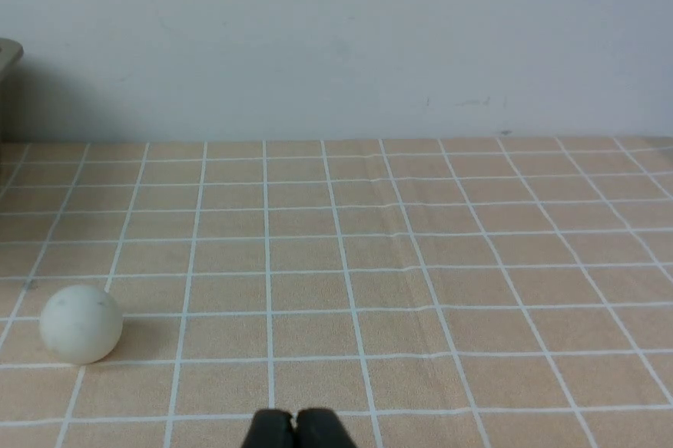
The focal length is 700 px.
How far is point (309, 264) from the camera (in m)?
0.432
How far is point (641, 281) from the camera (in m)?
0.415
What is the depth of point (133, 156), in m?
0.560
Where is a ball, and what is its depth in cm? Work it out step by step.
Location: (81, 322)
Edge pixels: (49, 298), (112, 349)
Apparent size = sqrt((112 - 49)^2 + (349 - 298)^2) = 81 px
Actual size ≈ 3.9 cm
Depth = focal length * actual size / apparent size = 700 * 3.9 / 81 = 33.7 cm
